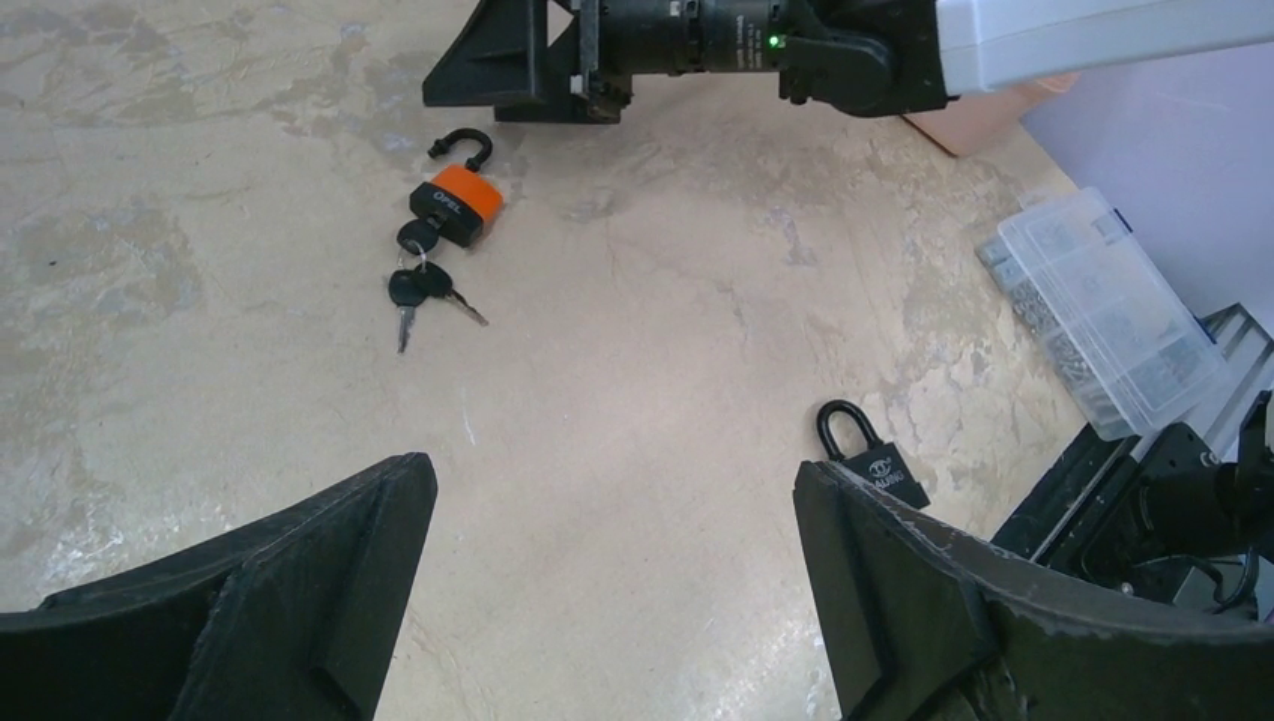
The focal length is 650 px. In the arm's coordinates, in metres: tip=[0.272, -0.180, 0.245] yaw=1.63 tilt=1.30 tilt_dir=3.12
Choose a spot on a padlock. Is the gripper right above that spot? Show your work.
Padlock: pixel (457, 202)
Going straight down, the gripper lands at: (515, 589)
Error right in the image ≈ -0.059 m
Error up in the image ≈ 0.224 m
Image right, in the arm's axes = (cos(yaw), sin(yaw)) = (cos(1.63), sin(1.63)) = (-0.059, 0.998)
Image up, in the arm's axes = (-sin(yaw), cos(yaw)) = (-0.998, -0.059)
Move = error right × image right + error up × image up = -0.059 × (-0.059, 0.998) + 0.224 × (-0.998, -0.059) = (-0.220, -0.072) m
New position = tip + move = (0.272, -0.180) + (-0.220, -0.072) = (0.052, -0.252) m
Distance to move = √((-0.220)² + (-0.072)²) = 0.231 m
Lined up (within 0.02 m)? 0.231 ≥ 0.02, so no
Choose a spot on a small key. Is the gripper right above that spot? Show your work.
Small key: pixel (436, 284)
Going straight down, the gripper lands at: (515, 589)
Error right in the image ≈ -0.065 m
Error up in the image ≈ 0.174 m
Image right, in the arm's axes = (cos(yaw), sin(yaw)) = (cos(1.63), sin(1.63)) = (-0.059, 0.998)
Image up, in the arm's axes = (-sin(yaw), cos(yaw)) = (-0.998, -0.059)
Move = error right × image right + error up × image up = -0.065 × (-0.059, 0.998) + 0.174 × (-0.998, -0.059) = (-0.170, -0.075) m
New position = tip + move = (0.272, -0.180) + (-0.170, -0.075) = (0.102, -0.255) m
Distance to move = √((-0.170)² + (-0.075)²) = 0.186 m
Lined up (within 0.02 m)? 0.186 ≥ 0.02, so no
